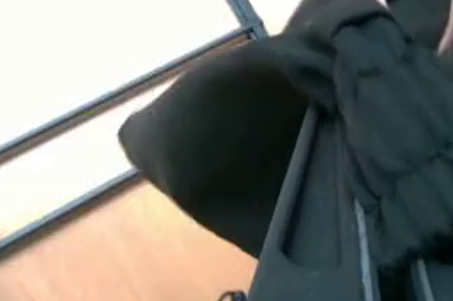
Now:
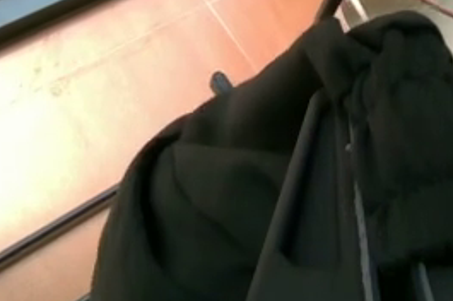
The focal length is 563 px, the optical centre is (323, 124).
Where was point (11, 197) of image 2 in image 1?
[12, 88]
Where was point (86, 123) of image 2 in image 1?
[92, 19]
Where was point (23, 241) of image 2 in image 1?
[24, 134]
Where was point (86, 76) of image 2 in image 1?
out of view
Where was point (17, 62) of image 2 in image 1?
out of view
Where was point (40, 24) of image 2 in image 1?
out of view
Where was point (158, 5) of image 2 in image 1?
out of view
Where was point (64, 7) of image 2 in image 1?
out of view
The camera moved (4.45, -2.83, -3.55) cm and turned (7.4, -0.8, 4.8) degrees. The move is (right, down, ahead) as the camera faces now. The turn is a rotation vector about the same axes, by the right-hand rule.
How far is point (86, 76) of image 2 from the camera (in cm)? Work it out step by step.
In image 1: out of view, so can't triangulate
Depth ≈ 132.1 cm
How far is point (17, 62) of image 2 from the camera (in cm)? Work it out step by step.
In image 1: out of view, so can't triangulate
Depth ≈ 129.7 cm
